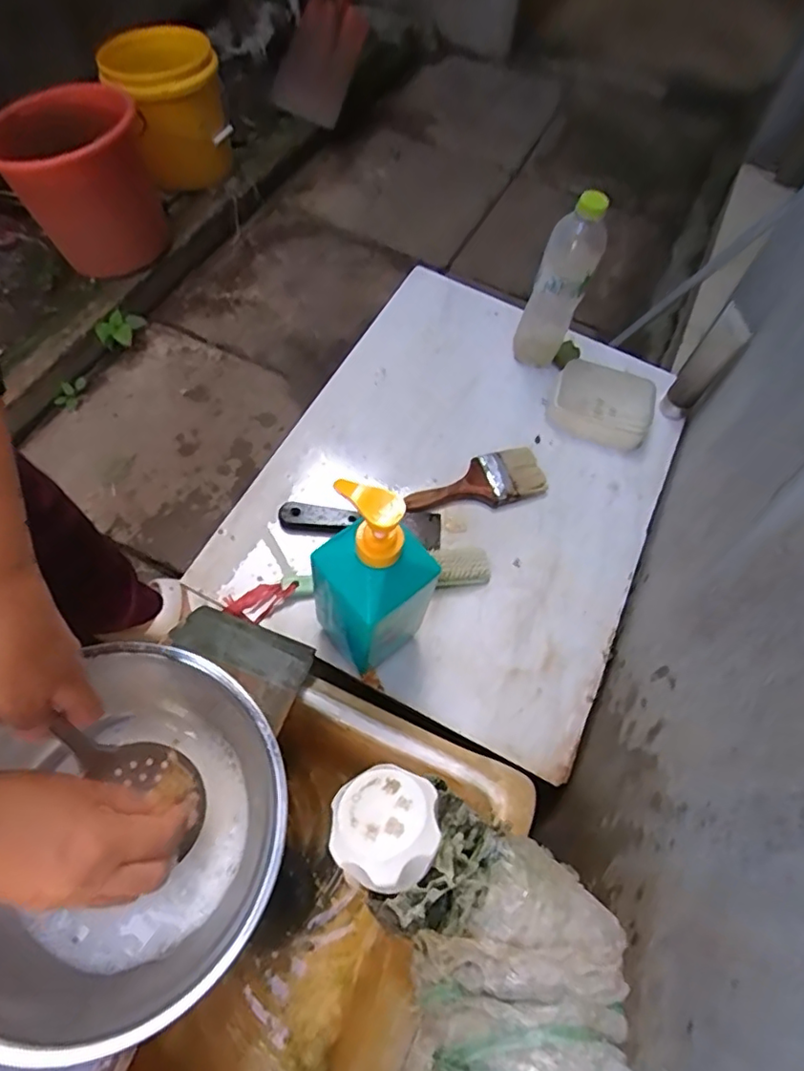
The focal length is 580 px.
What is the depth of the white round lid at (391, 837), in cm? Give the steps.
Edges: (385, 764), (385, 895)
Real size ≈ 5.1 cm
Size in pixels = 895 − 764 = 131 px
Depth = focal length × real size ÷ size in pixels = 580 × 5.1 ÷ 131 = 22.6 cm
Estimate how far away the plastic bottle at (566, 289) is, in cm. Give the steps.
Edges: (599, 190), (528, 365)
Real size ≈ 23.6 cm
Size in pixels = √((599 − 528)² + (365 − 190)²) = 189 px
Depth = focal length × real size ÷ size in pixels = 580 × 23.6 ÷ 189 = 72.4 cm
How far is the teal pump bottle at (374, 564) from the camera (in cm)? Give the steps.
Edges: (362, 483), (362, 674)
Real size ≈ 16.5 cm
Size in pixels = 674 − 483 = 191 px
Depth = focal length × real size ÷ size in pixels = 580 × 16.5 ÷ 191 = 50.1 cm
